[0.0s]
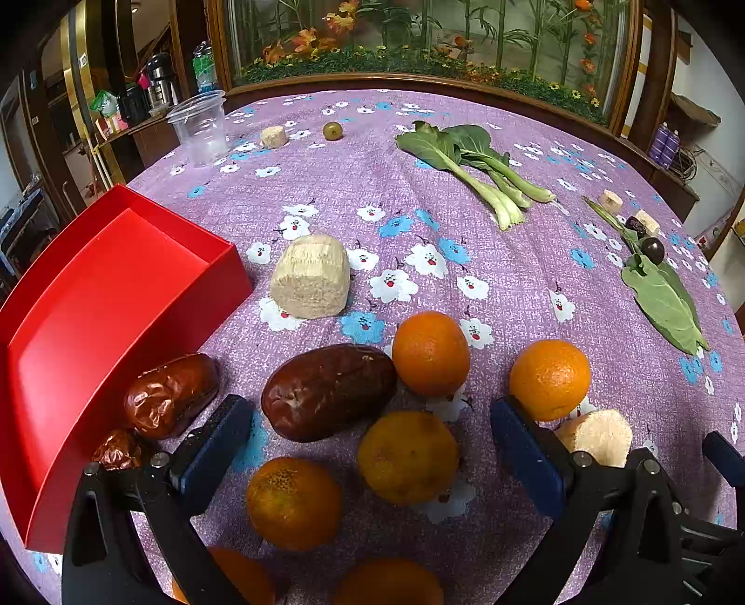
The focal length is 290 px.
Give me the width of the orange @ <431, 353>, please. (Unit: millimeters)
29 mm
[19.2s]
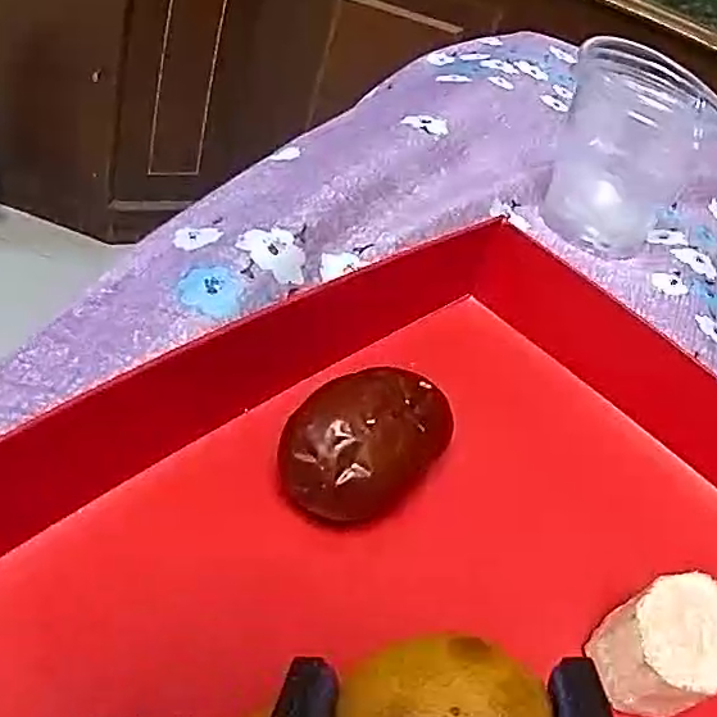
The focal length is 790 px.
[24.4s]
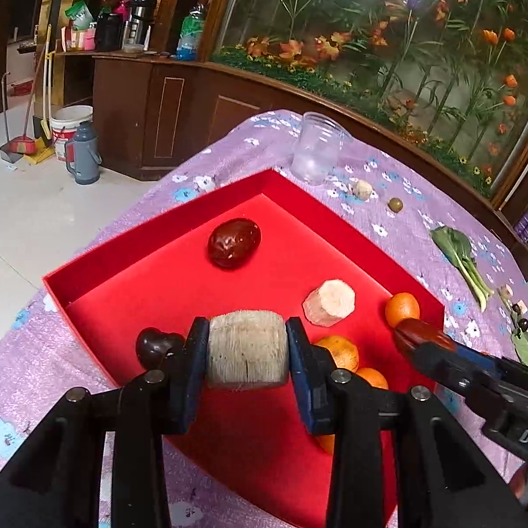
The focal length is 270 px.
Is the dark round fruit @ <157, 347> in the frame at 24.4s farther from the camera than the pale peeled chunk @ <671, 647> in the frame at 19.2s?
no
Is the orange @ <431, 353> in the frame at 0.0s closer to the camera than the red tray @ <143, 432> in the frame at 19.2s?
yes
